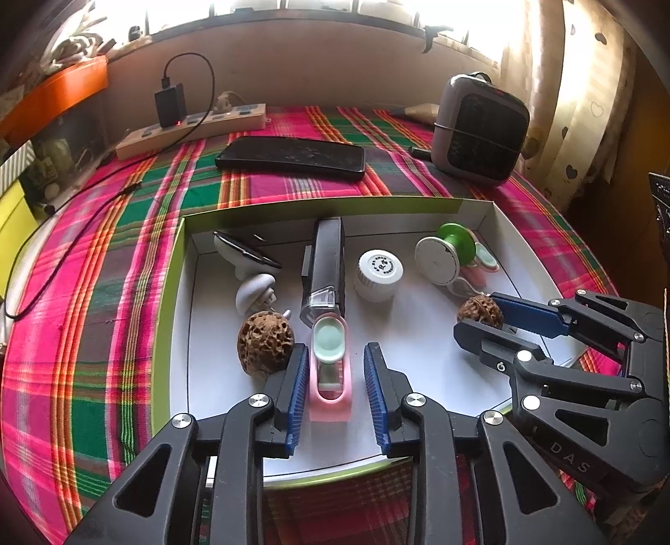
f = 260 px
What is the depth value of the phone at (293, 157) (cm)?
Its depth is about 23.9 centimeters.
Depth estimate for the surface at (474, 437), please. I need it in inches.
Close to 2.4 inches.
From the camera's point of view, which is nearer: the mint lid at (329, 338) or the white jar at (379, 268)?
The mint lid is closest.
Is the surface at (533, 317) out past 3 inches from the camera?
yes
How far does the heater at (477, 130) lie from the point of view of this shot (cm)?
Somewhere near 21.9 centimeters.
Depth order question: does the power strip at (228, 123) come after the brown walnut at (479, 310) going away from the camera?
yes
